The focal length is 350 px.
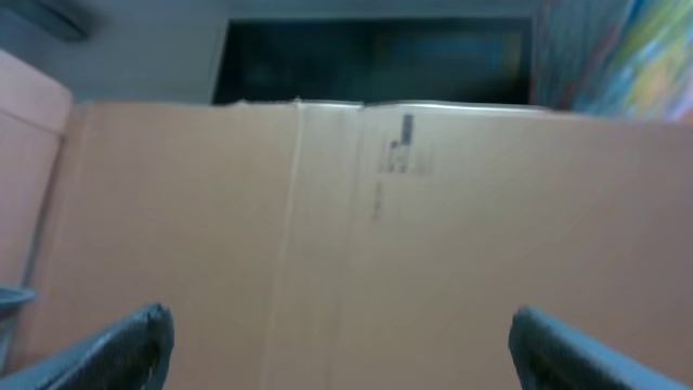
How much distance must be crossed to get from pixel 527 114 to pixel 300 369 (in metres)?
0.683

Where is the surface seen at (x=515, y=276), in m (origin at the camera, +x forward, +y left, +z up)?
(0.642, -0.317, -0.153)

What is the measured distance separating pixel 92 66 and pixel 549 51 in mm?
4731

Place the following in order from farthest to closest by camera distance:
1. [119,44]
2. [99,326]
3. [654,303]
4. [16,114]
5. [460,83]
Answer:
[119,44]
[460,83]
[16,114]
[99,326]
[654,303]

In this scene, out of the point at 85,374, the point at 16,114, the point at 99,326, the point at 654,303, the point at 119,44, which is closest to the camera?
the point at 85,374

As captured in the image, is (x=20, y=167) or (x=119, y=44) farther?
(x=119, y=44)

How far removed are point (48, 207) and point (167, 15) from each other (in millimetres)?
3840

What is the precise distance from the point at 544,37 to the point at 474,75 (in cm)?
58.1

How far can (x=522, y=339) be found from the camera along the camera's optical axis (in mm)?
89

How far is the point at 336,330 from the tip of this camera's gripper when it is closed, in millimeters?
648

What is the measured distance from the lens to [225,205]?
816 millimetres

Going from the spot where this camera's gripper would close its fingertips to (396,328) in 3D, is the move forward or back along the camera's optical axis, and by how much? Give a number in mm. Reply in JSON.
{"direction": "forward", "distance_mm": 576}

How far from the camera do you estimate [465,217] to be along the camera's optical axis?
2.240 ft

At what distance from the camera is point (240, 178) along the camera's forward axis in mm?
821

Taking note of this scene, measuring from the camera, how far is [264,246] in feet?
2.529

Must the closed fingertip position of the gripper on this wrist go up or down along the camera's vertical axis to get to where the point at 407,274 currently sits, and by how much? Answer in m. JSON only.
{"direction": "down", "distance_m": 0.124}

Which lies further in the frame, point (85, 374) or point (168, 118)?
point (168, 118)

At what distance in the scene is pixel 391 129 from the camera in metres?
0.752

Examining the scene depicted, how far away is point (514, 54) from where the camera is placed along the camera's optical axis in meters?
3.062

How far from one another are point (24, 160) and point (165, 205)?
0.448 metres

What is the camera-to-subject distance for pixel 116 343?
0.072 metres

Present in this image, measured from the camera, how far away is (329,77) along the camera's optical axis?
3.430 meters

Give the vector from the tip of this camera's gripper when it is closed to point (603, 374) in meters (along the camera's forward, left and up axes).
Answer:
(-0.033, -0.046, 0.003)

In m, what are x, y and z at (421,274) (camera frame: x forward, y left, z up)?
(0.680, -0.152, -0.158)

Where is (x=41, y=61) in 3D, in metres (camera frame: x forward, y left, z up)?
(4.262, 3.699, 1.619)

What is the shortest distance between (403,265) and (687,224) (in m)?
0.489
